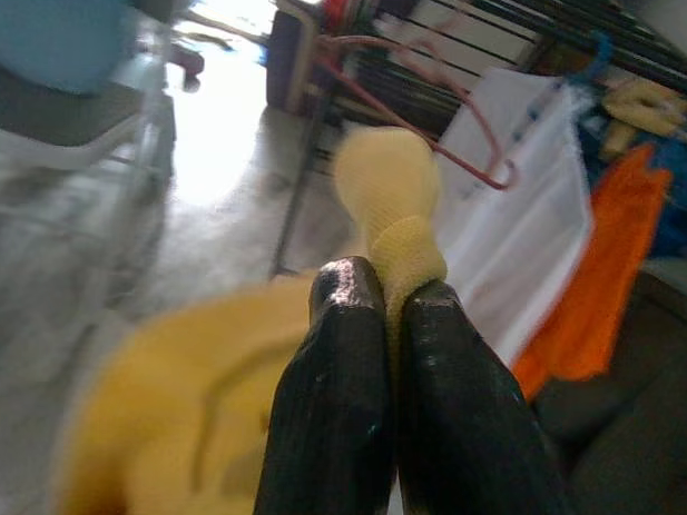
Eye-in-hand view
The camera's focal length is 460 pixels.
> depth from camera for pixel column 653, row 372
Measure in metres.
0.874 m
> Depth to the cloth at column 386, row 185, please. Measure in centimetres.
10.1 cm
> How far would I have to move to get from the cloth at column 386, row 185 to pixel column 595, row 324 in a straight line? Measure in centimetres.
57.1 cm
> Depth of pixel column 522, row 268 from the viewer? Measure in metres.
0.617 m
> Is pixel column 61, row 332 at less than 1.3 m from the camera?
yes
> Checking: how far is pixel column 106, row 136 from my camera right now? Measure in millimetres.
809 mm
